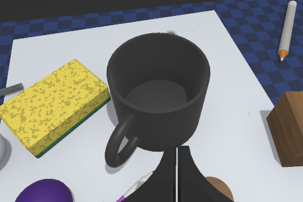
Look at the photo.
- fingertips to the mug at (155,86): 18 centimetres.
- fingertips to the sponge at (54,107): 18 centimetres.
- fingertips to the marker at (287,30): 31 centimetres.
